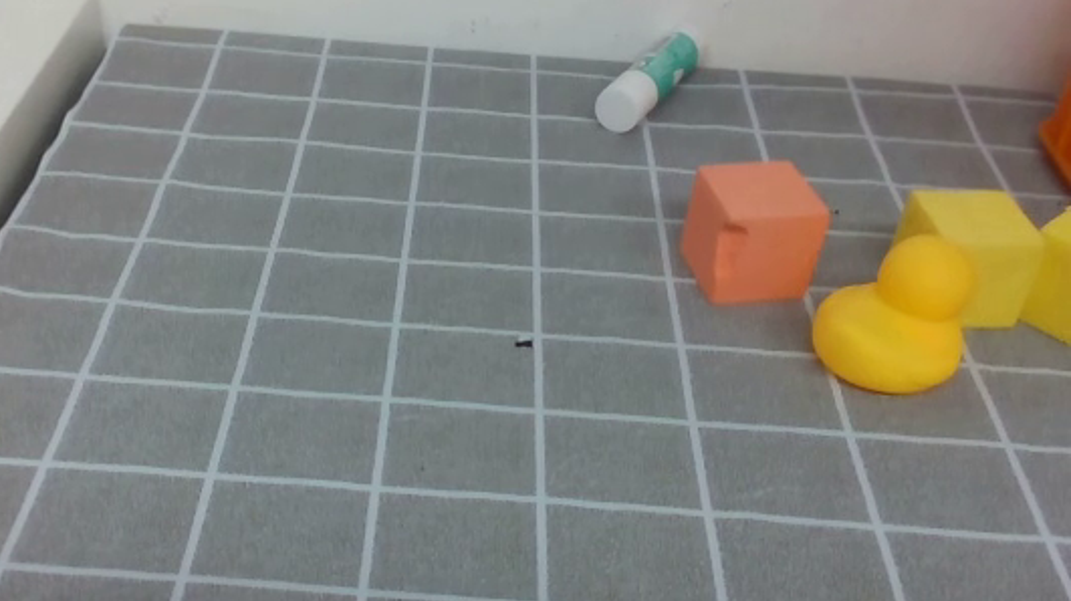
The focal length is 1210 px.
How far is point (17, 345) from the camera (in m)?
0.413
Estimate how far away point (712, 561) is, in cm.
35.0
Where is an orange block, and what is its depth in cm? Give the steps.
Position in the image: (755, 218)
Edge pixels: (684, 232), (825, 232)
Size in pixels = 825 - 684 = 141 px
Physical size ≈ 5.1 cm
Depth = focal length · physical size / size in pixels = 1210 · 5.1 / 141 = 43.8 cm
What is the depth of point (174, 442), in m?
0.379
